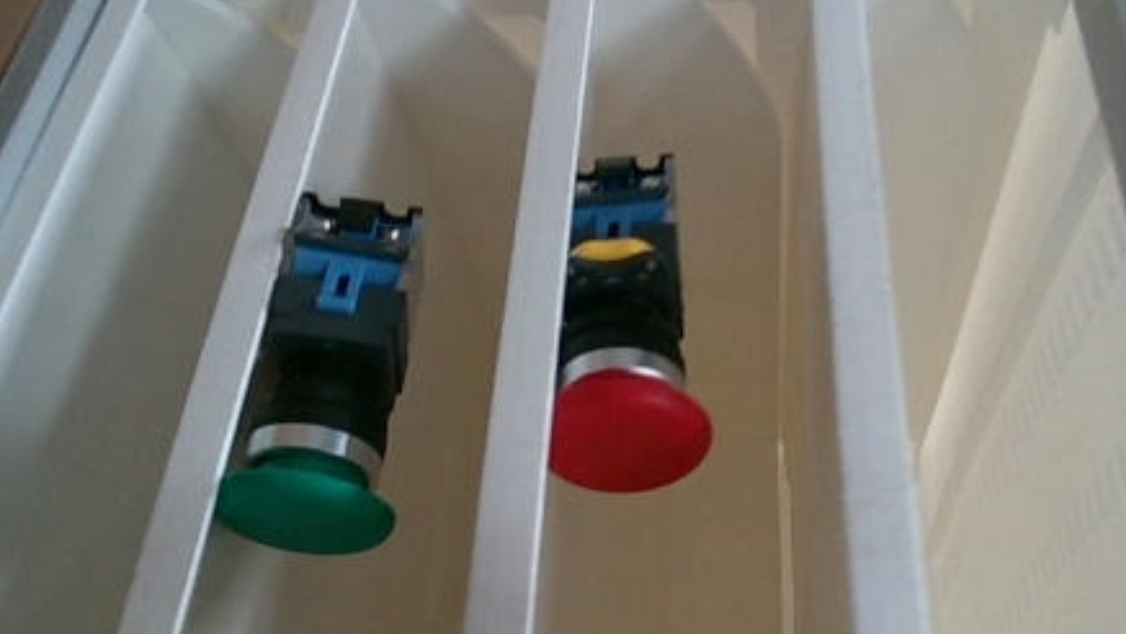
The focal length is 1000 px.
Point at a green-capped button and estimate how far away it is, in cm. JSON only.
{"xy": [300, 501], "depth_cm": 20.0}
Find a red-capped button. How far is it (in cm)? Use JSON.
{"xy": [627, 436], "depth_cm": 20.5}
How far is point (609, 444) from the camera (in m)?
0.207
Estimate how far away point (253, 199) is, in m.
0.236
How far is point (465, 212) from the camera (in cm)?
28.9
